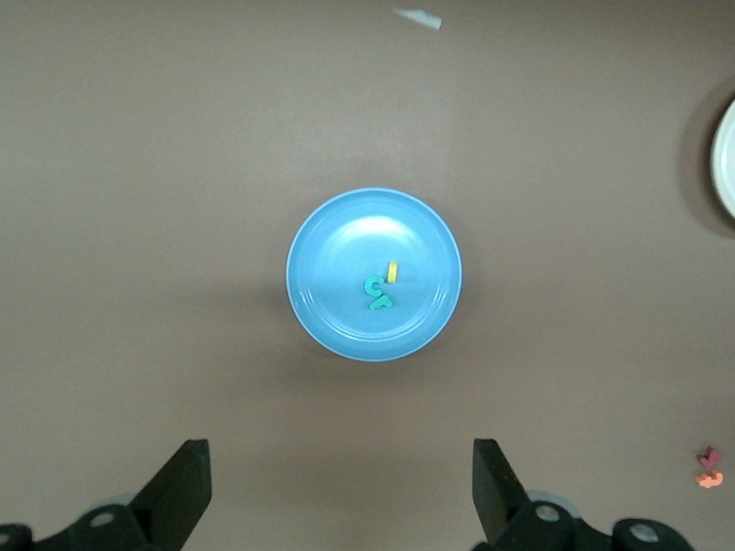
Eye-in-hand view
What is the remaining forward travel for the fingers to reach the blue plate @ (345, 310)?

Along the tool axis, the blue plate @ (345, 310) sits beyond the tool tip by 14.2 in.

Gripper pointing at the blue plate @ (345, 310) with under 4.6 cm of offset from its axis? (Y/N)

Y.

